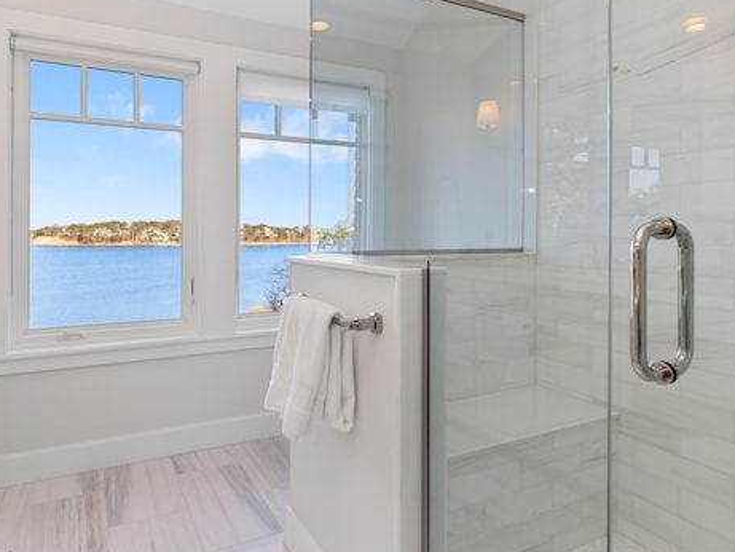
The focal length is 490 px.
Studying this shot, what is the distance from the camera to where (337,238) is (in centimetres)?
189

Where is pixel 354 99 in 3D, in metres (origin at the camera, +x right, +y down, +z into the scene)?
(-0.06, -0.70, 1.94)

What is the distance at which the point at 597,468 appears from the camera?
1.54 m

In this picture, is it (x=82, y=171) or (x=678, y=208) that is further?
(x=82, y=171)

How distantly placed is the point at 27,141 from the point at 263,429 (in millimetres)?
1911

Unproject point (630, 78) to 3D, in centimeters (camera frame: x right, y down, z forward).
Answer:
(89, -68, 177)

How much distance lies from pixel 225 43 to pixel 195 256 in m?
1.16

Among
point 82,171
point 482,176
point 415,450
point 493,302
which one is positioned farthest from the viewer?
point 82,171

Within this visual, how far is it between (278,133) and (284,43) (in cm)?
50

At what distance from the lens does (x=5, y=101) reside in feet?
6.67

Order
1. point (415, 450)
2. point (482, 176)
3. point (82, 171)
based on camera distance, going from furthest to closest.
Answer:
point (82, 171), point (482, 176), point (415, 450)

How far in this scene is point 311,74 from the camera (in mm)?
1960

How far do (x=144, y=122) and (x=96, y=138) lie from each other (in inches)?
9.9

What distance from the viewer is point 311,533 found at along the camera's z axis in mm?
1625

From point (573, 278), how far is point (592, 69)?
29.5 inches

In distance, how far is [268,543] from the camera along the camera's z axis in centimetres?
180

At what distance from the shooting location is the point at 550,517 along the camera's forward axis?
1432mm

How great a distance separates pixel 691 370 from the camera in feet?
5.45

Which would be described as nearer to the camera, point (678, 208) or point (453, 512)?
point (453, 512)

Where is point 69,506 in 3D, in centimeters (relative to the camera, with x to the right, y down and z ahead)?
(-125, 97, 195)

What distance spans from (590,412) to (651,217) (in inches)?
26.2

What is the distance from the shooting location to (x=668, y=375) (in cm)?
146

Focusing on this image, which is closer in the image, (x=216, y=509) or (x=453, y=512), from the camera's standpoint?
(x=453, y=512)
